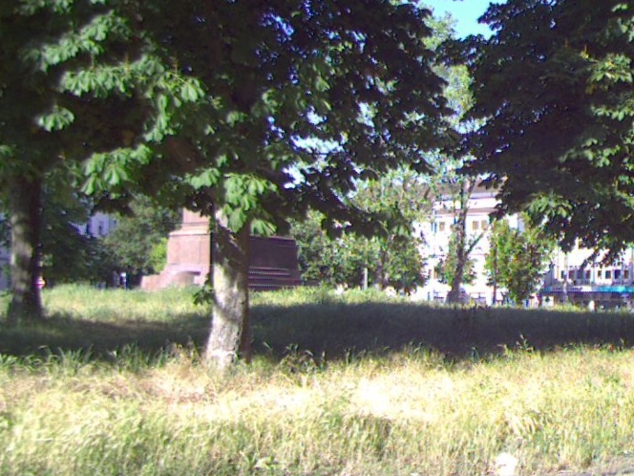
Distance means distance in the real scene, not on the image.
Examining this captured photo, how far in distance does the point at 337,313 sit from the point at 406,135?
865cm

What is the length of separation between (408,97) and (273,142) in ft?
9.53

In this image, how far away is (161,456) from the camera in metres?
7.73

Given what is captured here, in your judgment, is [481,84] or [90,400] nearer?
[90,400]

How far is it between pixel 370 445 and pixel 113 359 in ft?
14.6

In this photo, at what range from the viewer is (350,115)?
38.4ft

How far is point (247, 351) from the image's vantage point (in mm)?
13393

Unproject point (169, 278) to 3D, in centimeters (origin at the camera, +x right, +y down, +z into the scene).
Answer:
(-519, 146, 3564)

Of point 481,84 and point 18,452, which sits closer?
point 18,452

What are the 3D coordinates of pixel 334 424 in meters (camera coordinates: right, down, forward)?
(0.18, 1.68, 8.86)

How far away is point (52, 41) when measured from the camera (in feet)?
34.9

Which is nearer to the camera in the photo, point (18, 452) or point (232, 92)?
point (18, 452)

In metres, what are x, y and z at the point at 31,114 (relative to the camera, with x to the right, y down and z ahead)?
(-3.01, -1.26, 10.98)

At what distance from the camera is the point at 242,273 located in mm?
12385

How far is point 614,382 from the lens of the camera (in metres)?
10.3

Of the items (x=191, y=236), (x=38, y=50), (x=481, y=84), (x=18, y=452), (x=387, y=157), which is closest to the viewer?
(x=18, y=452)

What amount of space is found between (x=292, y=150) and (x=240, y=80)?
5.81 feet

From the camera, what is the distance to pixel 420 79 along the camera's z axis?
1360 centimetres

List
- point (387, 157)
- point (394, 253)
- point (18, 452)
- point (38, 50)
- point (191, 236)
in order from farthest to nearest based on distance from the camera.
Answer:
point (394, 253) → point (191, 236) → point (387, 157) → point (38, 50) → point (18, 452)

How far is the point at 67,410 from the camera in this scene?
8144 mm

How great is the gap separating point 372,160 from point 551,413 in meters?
3.80

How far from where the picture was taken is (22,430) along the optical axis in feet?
26.1

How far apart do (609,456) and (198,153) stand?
6220 millimetres
